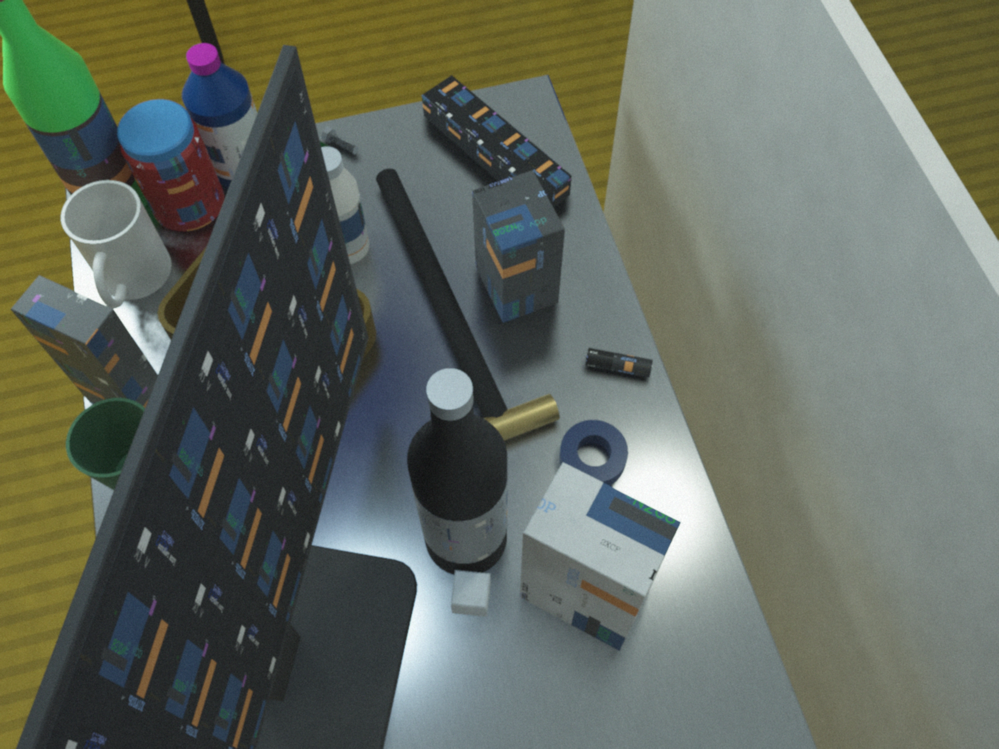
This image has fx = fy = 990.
Q: Need depth of the box at column 491, row 138 from the camera. Answer in metres. Digits only.
A: 1.083
Q: Is pixel column 229, row 115 farther from the camera than the block at column 470, row 593, or is it the other way around?
A: pixel column 229, row 115
Q: distance camera pixel column 792, row 277
Answer in metres. Digits only.
A: 0.892
